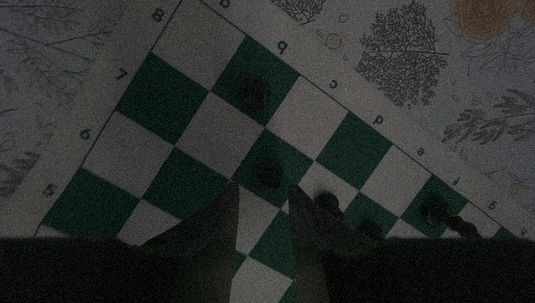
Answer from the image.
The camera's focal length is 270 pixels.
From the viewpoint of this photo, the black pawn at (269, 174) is 16 cm away.
